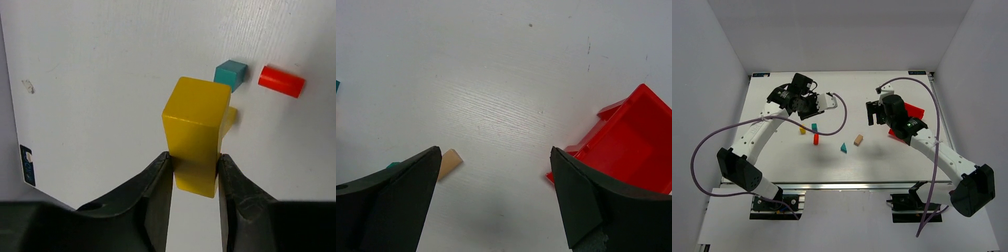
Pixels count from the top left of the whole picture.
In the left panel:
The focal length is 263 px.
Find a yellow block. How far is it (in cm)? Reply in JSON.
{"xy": [195, 124], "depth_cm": 10.8}
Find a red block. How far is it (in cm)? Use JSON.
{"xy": [280, 81], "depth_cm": 30.4}
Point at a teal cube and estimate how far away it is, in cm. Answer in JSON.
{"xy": [230, 74], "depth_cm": 29.3}
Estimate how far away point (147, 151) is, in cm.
44.8
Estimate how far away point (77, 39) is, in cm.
40.9
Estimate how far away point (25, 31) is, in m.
0.442
